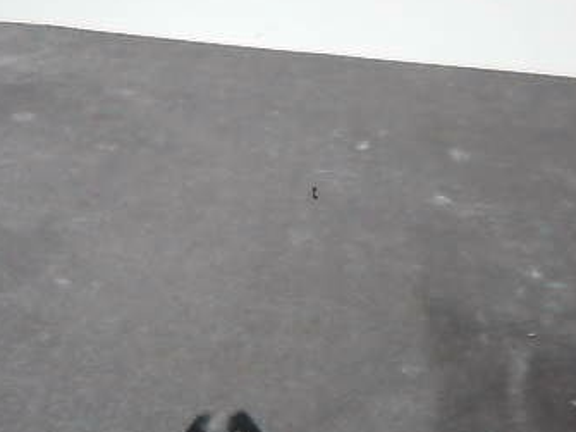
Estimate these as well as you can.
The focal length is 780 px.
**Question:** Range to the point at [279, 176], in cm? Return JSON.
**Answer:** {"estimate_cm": 49.6}

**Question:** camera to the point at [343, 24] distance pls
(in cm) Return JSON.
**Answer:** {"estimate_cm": 70.9}

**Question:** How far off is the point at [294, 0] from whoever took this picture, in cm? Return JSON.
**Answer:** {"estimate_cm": 70.1}

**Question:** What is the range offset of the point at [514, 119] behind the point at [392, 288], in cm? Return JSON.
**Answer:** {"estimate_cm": 22.7}

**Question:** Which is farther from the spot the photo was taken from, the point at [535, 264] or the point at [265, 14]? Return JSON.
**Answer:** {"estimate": "point at [265, 14]"}

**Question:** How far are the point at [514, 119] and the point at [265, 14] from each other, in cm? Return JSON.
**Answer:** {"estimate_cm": 23.7}

